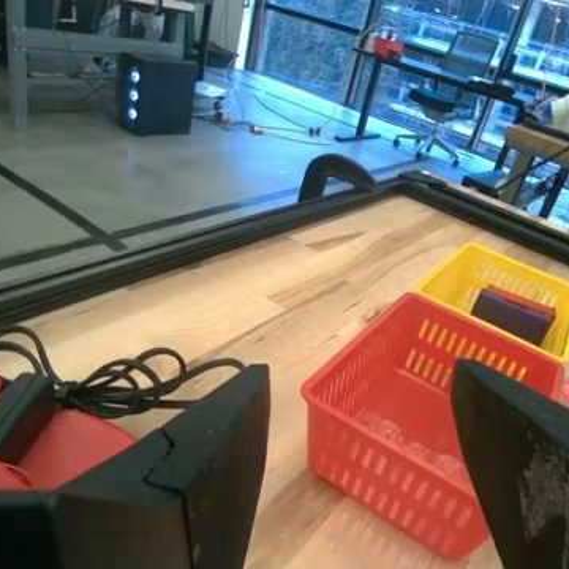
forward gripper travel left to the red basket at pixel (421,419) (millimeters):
194
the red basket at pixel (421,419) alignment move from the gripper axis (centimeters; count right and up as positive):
(5.6, -14.2)
